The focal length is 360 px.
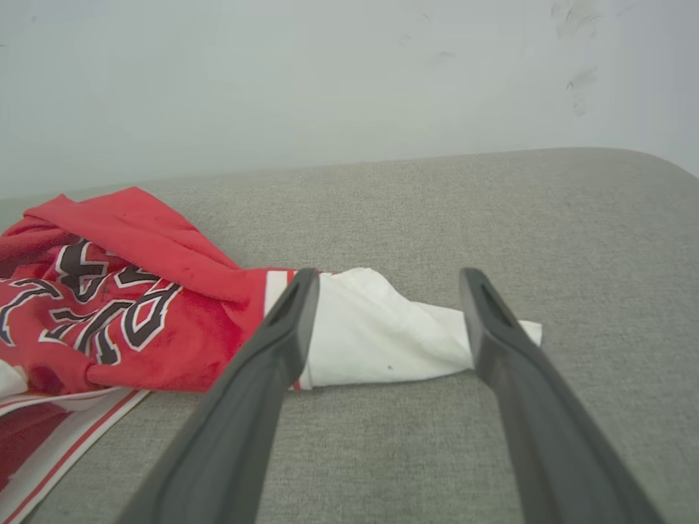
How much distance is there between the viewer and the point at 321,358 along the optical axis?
170mm

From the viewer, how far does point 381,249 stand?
26.1cm

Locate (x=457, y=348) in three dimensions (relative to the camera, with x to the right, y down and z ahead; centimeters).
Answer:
(5.4, 4.3, 17.3)

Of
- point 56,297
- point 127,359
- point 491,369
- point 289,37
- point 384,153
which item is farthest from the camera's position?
point 384,153

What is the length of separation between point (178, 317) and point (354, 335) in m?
0.09

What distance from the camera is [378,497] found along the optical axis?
147 mm

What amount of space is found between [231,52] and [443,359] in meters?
0.53

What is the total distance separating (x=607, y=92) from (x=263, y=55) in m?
0.52

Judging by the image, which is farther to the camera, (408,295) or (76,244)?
(76,244)

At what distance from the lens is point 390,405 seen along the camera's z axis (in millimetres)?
173

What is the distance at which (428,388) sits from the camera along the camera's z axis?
0.578ft

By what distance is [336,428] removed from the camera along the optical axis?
17.0 centimetres

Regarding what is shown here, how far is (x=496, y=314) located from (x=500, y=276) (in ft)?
0.51

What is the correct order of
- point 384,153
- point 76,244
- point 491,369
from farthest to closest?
point 384,153 → point 76,244 → point 491,369

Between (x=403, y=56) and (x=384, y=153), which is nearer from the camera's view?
(x=403, y=56)

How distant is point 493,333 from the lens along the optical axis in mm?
79

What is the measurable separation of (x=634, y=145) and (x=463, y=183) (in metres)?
0.45

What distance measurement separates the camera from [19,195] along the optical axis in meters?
0.70

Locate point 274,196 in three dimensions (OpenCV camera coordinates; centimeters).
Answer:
(-7.1, -6.3, 35.1)

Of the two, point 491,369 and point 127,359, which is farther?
point 127,359

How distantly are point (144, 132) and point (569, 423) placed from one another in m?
0.69

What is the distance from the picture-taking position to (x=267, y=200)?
0.35 m

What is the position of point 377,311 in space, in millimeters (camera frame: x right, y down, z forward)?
(14, 25, 181)
